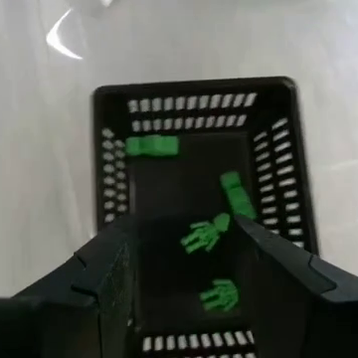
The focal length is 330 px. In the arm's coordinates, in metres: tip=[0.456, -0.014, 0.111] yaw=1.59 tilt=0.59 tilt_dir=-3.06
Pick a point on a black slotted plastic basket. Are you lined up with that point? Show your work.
Black slotted plastic basket: pixel (107, 158)
Where the gripper would land: (183, 241)
Error right in the image ≈ -0.042 m
Error up in the image ≈ 0.045 m
Image right, in the arm's axes = (cos(yaw), sin(yaw)) = (cos(1.59), sin(1.59)) = (-0.019, 1.000)
Image up, in the arm's axes = (-sin(yaw), cos(yaw)) = (-1.000, -0.019)
Move = error right · image right + error up · image up = -0.042 · (-0.019, 1.000) + 0.045 · (-1.000, -0.019) = (-0.044, -0.043) m
Goal = tip + move = (0.456, -0.014) + (-0.044, -0.043) = (0.412, -0.057) m
Distance to move = √((-0.044)² + (-0.043)²) = 0.062 m
Lined up (within 0.02 m)? 0.062 ≥ 0.02, so no
